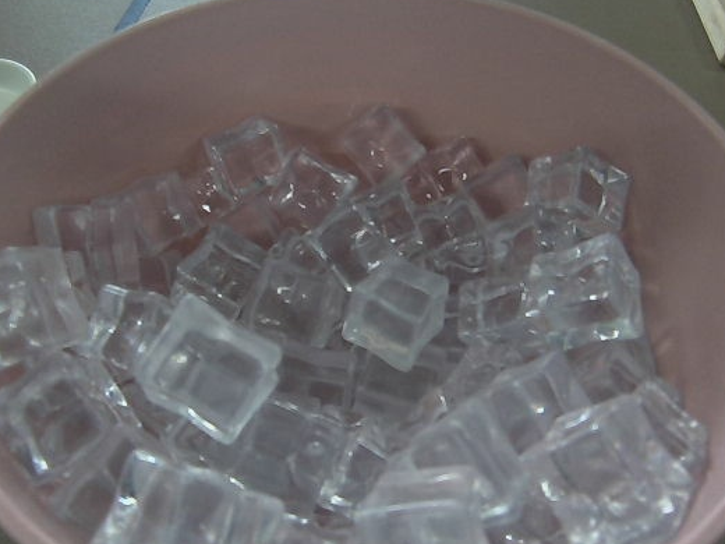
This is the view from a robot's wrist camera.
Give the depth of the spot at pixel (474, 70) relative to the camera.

8.9 in.

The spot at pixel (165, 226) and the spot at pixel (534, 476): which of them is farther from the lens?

The spot at pixel (165, 226).

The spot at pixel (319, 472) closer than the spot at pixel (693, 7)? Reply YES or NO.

YES.

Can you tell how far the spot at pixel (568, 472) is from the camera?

5.6 in.

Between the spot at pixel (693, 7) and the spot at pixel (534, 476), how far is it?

14.8 in.

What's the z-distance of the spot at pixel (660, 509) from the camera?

5.2 in.

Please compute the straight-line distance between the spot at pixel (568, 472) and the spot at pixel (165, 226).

5.5 in.

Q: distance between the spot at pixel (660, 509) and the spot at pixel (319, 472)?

2.9 in.

